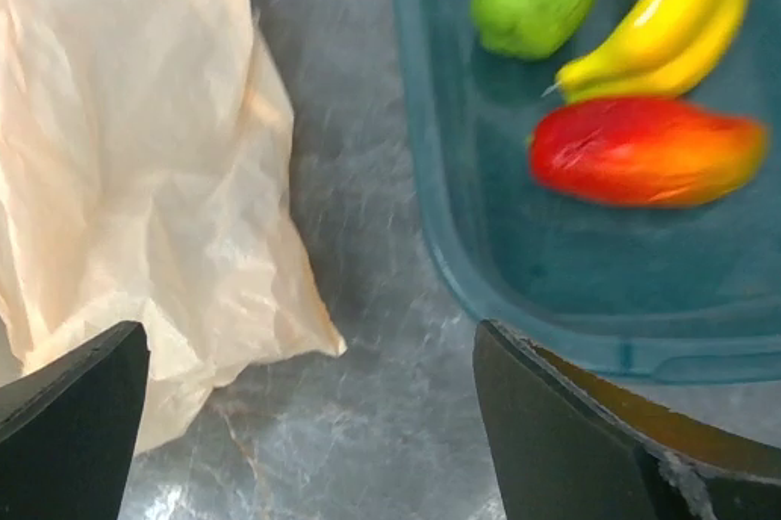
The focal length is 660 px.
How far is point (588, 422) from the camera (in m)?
0.088
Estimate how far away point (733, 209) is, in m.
0.345
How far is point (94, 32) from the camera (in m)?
0.330
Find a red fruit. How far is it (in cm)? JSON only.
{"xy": [624, 150], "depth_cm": 31.2}
